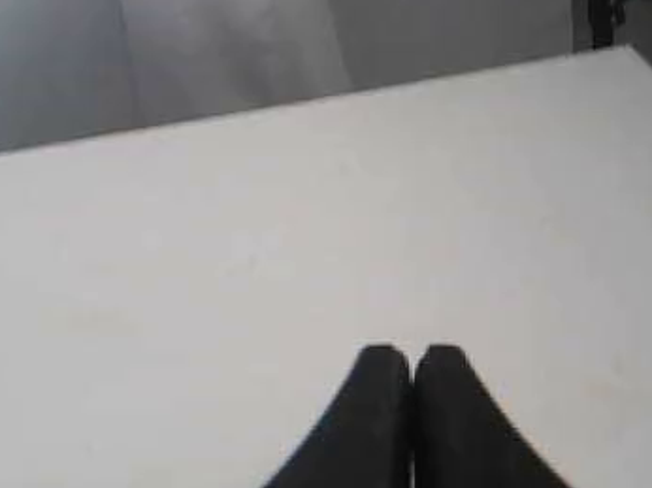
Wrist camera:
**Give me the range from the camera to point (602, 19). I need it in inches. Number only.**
40

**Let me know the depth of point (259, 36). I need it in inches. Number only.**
34

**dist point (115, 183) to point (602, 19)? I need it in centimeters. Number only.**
62

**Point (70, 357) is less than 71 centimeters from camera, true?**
Yes.

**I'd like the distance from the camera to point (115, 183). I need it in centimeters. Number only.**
64

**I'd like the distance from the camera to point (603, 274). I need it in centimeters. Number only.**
47

